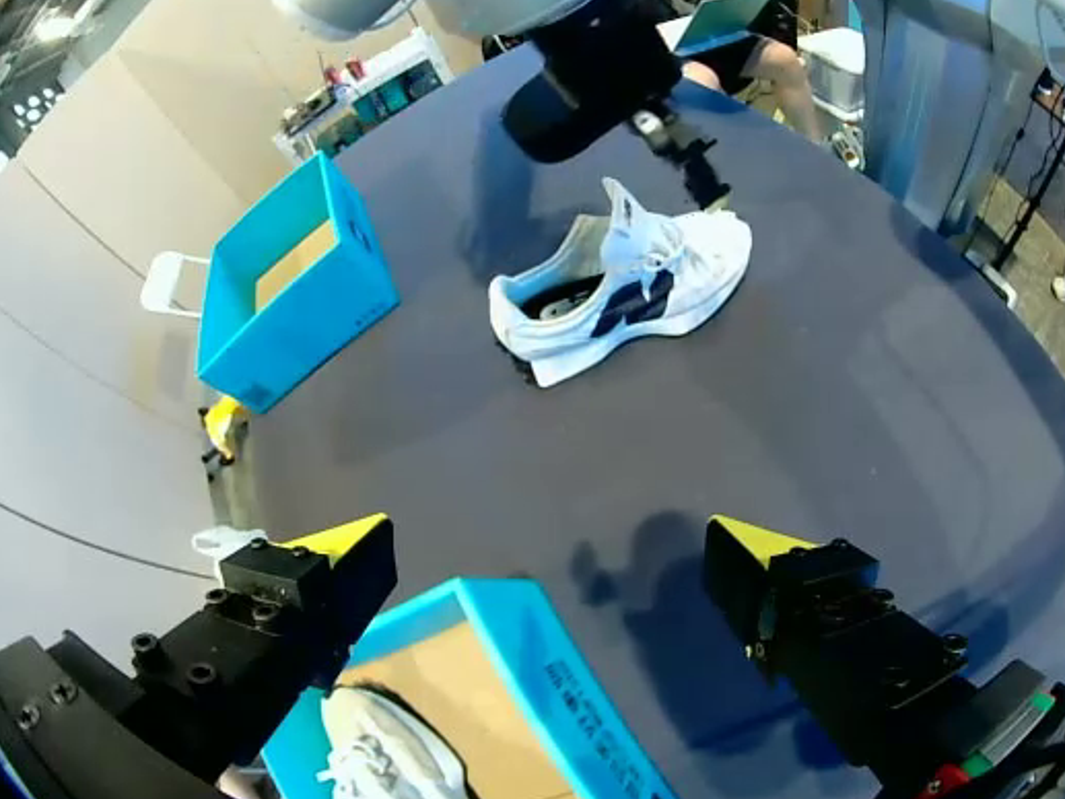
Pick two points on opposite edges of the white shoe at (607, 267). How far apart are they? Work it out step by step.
Physical span ≈ 14.8 cm
Opposite edges: (571, 228), (670, 335)
Span in pixels = √((670 - 571)² + (335 - 228)²) = 146 px
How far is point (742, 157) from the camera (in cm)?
53.6
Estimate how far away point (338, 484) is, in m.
0.479
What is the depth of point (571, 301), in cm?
44.9
